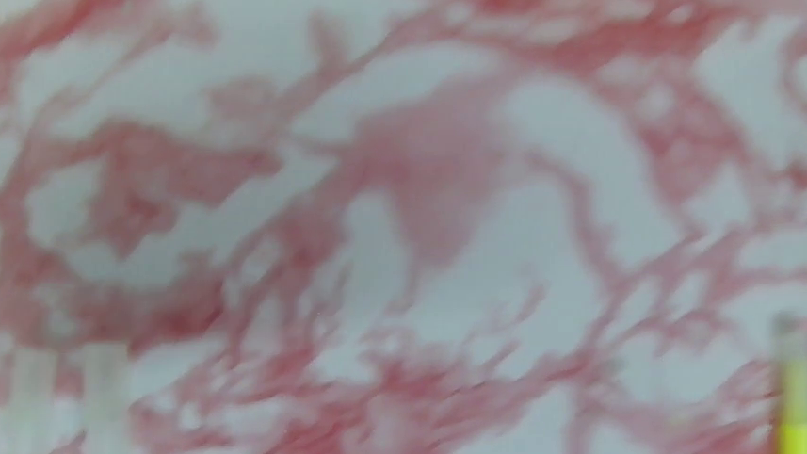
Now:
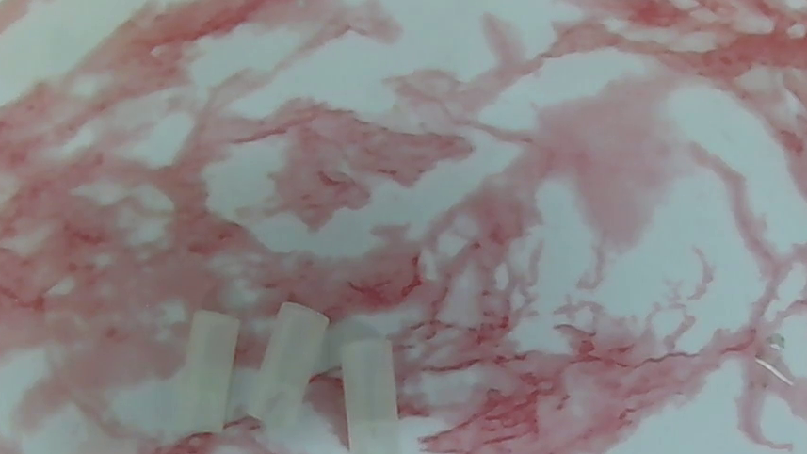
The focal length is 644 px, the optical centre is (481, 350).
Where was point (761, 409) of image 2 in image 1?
[592, 437]
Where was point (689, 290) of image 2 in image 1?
[514, 312]
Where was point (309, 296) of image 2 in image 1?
[119, 326]
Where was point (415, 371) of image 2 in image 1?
[219, 402]
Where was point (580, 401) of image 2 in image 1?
[386, 432]
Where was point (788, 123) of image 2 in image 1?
[653, 121]
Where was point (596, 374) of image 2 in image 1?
[404, 403]
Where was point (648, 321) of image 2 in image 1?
[464, 346]
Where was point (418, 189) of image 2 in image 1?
[224, 211]
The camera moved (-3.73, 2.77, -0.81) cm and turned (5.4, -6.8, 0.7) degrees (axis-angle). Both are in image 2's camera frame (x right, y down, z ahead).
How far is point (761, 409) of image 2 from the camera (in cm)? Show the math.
In image 1: (592, 437)
Lens distortion: too large to triangulate
Estimated depth ≈ 21.4 cm
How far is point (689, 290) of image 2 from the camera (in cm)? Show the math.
In image 1: (514, 312)
Lens distortion: too large to triangulate
Estimated depth ≈ 21.5 cm
